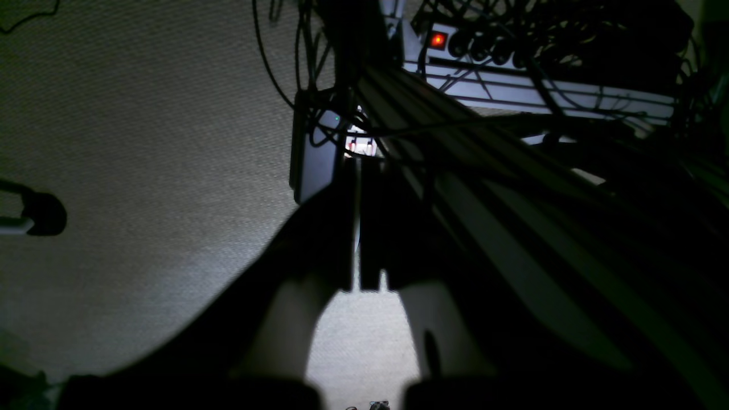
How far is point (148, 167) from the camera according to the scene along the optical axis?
613mm

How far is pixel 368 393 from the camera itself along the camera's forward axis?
107.9 cm

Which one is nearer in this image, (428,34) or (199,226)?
(428,34)

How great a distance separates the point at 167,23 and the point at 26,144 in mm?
355

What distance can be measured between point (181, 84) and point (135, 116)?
0.357 ft

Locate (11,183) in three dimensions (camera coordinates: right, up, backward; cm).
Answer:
(-69.4, 4.8, -58.3)

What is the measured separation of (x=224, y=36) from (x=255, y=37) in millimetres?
51

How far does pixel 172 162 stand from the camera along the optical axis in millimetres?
618

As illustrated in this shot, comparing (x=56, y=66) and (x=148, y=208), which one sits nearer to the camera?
(x=56, y=66)

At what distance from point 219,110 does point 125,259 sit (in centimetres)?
42.6

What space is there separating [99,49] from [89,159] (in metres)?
0.207

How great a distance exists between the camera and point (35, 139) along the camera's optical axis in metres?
0.554

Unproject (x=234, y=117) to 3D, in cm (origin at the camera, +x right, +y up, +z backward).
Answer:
(-26.2, 17.5, -59.6)

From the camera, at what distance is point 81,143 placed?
57.2 centimetres

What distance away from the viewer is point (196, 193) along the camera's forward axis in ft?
2.153

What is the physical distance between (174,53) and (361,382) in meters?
1.049

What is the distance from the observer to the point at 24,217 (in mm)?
617

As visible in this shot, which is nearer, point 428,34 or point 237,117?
point 428,34

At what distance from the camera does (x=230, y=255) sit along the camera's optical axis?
2.450 ft

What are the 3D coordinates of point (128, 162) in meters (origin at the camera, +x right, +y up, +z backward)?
(-0.475, 0.090, -0.602)

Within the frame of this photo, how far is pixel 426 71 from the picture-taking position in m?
0.490
